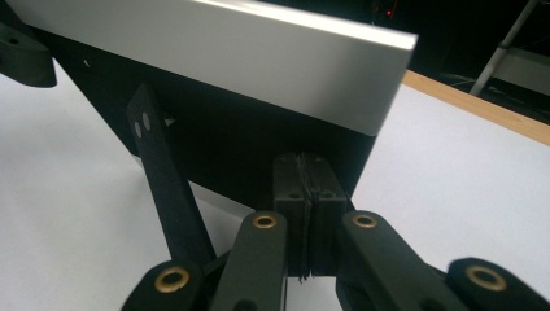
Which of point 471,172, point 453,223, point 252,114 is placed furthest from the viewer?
point 471,172

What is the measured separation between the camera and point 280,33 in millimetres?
66

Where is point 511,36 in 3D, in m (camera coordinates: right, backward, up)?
(1.032, -1.218, 0.516)

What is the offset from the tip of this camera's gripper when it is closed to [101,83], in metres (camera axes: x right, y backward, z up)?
(-0.097, -0.031, 0.043)

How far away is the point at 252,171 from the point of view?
0.13 meters

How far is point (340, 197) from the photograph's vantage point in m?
0.07

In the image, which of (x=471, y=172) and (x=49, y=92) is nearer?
(x=471, y=172)

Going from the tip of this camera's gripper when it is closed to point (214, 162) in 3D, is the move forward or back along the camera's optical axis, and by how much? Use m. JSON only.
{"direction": "forward", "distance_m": 0.040}

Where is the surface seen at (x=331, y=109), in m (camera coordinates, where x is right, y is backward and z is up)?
(0.015, -0.077, 0.012)

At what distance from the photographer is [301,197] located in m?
0.07

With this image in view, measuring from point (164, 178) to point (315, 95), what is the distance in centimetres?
6.4

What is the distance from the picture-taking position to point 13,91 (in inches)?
11.61

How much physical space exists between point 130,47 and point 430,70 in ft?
5.64

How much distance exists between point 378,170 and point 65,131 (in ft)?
0.94

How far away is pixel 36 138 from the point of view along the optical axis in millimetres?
249

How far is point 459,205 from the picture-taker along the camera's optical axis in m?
0.23

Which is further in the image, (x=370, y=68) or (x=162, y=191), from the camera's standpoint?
(x=162, y=191)

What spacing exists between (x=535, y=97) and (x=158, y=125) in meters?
2.00

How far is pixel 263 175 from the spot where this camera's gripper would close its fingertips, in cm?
2.4

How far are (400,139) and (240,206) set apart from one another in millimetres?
184

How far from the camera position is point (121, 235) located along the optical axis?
188mm

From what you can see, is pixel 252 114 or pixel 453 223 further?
pixel 453 223

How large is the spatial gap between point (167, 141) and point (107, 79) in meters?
0.07

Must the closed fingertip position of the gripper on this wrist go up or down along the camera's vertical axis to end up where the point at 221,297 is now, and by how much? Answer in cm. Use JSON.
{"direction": "down", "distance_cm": 1.8}

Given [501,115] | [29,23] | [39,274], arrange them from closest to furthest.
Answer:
1. [29,23]
2. [39,274]
3. [501,115]

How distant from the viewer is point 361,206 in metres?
0.22

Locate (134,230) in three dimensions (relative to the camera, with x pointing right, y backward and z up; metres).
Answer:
(-0.096, -0.192, -0.051)
